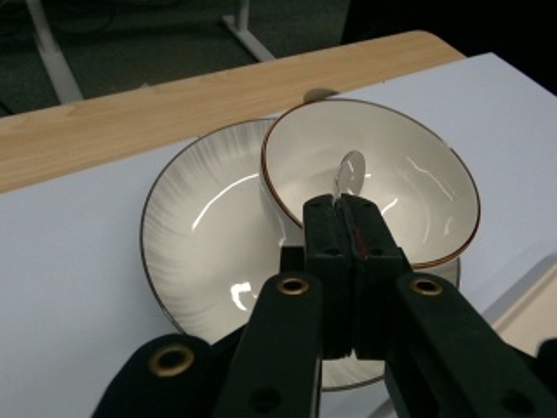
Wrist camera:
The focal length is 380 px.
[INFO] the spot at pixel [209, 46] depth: 64 inches.
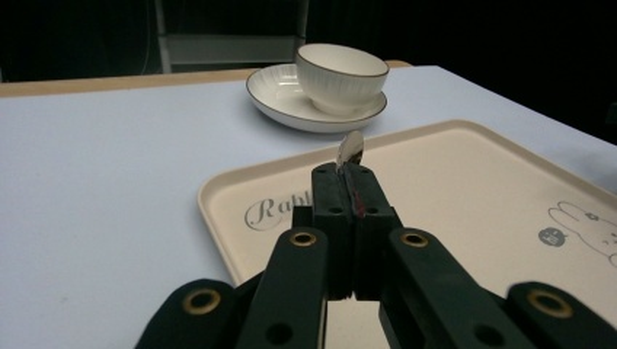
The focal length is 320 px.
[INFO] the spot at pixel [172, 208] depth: 10 inches.
